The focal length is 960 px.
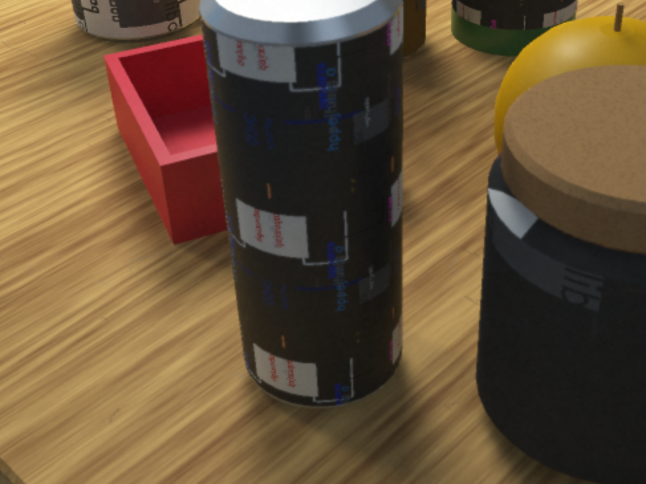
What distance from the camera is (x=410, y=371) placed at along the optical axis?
32.1 cm

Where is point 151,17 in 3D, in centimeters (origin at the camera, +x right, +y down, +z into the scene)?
(-9.3, -12.1, 51.6)

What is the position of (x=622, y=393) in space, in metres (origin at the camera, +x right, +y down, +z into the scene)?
(0.078, 0.039, 0.252)

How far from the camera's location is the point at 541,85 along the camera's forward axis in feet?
0.875

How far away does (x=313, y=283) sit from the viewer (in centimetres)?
27.3

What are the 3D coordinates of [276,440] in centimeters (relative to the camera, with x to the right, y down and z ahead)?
(-1.4, 6.1, 30.0)

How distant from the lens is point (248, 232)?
27.1 cm

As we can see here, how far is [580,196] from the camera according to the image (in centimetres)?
22.7

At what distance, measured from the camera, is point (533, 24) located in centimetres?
48.3

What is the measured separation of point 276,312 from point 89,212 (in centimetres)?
14.8

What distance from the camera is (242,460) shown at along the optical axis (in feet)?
0.968

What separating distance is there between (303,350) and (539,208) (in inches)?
3.48

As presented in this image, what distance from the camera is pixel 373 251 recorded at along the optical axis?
10.78 inches

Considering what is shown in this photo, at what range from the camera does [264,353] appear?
11.75 inches
